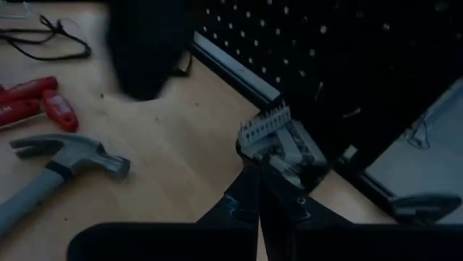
Prompt: Splitting the picture with one vertical line so the red handle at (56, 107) and the grey holed strip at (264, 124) land on different sides, which side gets the grey holed strip: right or left?
Response: right

Prompt: Relative to the red handle, does the gripper go toward or away from it when sliding slightly right in the camera's view?
Response: away from

